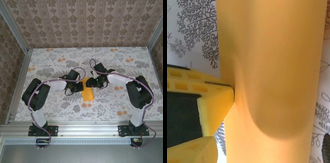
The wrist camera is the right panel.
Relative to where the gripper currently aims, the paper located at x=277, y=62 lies 0.1 inches right and 1.3 inches up.
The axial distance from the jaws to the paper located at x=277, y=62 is 0.9 inches.
